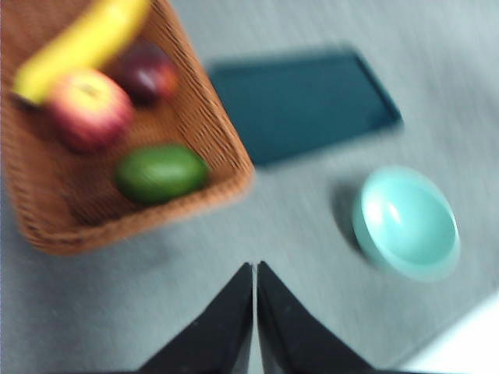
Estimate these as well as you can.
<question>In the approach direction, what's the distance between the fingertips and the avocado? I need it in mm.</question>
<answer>198 mm along the approach axis.</answer>
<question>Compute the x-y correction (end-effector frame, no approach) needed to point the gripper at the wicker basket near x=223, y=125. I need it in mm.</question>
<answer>Go 34 mm to the left and 4 mm up.</answer>
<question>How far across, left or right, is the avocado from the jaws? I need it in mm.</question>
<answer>About 86 mm to the left.</answer>
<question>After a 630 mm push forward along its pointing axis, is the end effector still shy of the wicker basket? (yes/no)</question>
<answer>no</answer>
